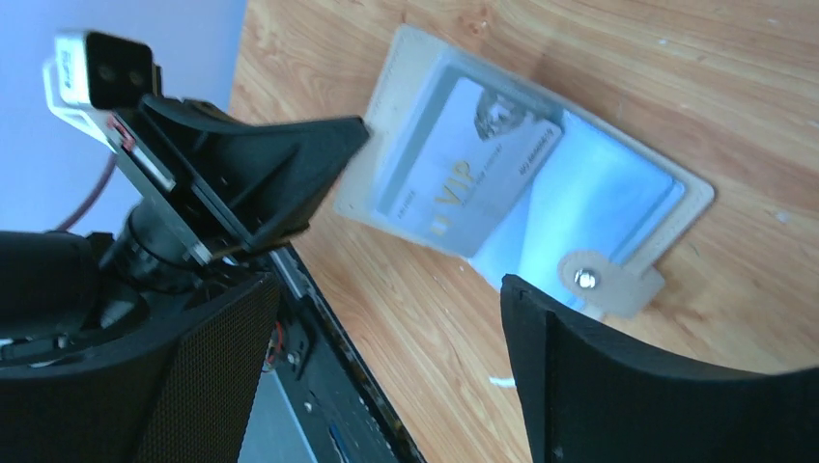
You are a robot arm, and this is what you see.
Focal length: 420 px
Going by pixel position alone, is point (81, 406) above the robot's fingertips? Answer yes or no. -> No.
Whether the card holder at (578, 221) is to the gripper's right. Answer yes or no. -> yes
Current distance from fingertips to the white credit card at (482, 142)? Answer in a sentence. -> The white credit card at (482, 142) lies roughly 8.8 centimeters from the fingertips.
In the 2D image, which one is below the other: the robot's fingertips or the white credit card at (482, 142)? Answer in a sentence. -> The robot's fingertips appear below the white credit card at (482, 142) in the 2D image.
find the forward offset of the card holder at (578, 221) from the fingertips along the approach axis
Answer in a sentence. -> Ignoring sideways offset, the card holder at (578, 221) is ahead of the fingertips along the gripper's axis by 5.0 centimeters.
